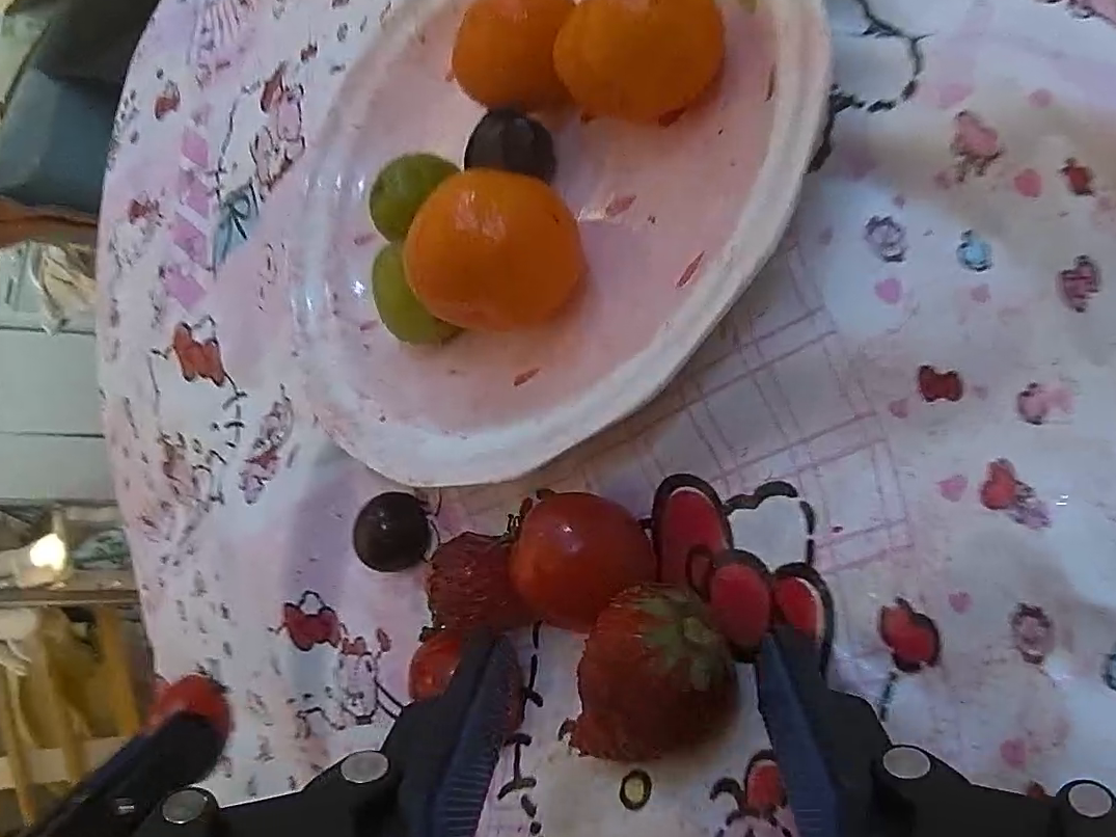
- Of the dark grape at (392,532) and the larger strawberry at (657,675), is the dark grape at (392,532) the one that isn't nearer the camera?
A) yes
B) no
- A)
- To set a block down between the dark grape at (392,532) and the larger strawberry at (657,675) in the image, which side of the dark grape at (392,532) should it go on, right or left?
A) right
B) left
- A)
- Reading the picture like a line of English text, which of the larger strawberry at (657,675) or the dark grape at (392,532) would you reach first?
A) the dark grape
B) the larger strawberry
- A)
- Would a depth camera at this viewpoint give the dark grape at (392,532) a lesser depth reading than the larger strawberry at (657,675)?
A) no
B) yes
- A)
